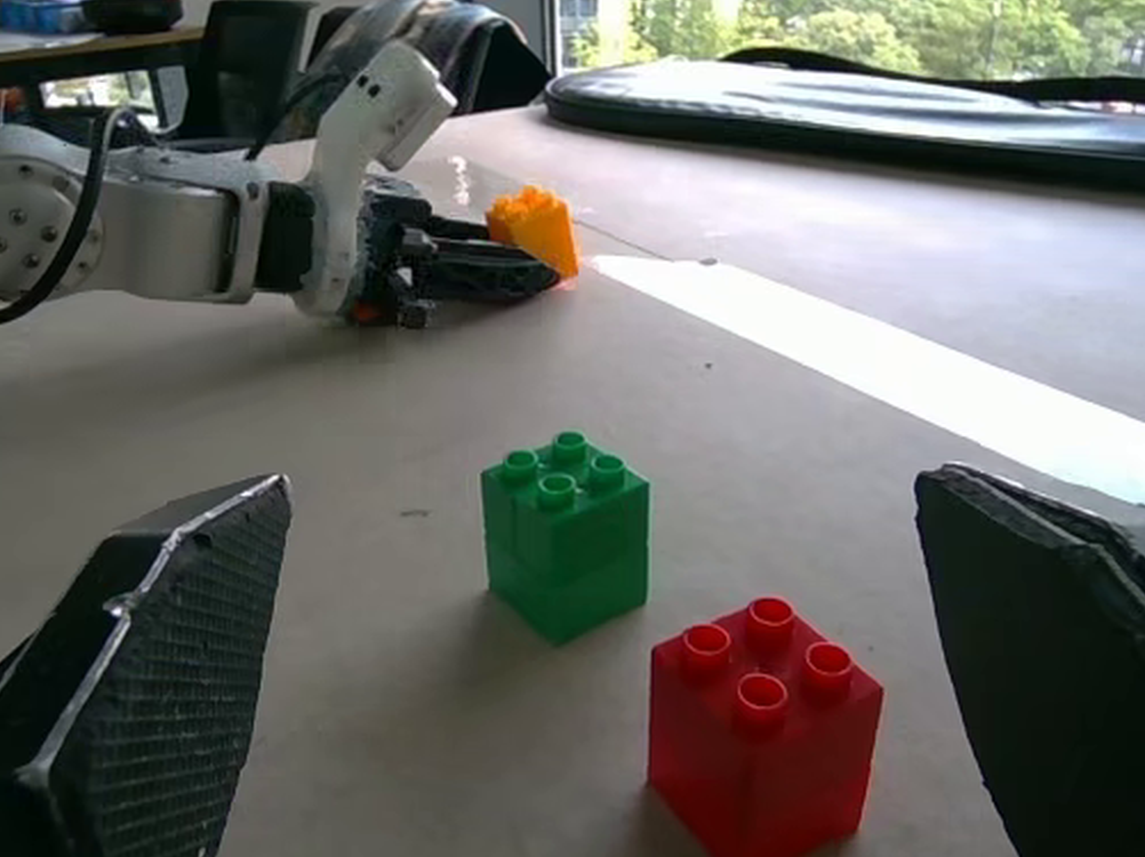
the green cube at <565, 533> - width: 1.7 inches
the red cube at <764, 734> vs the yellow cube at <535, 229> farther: the yellow cube
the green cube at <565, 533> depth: 8.6 inches
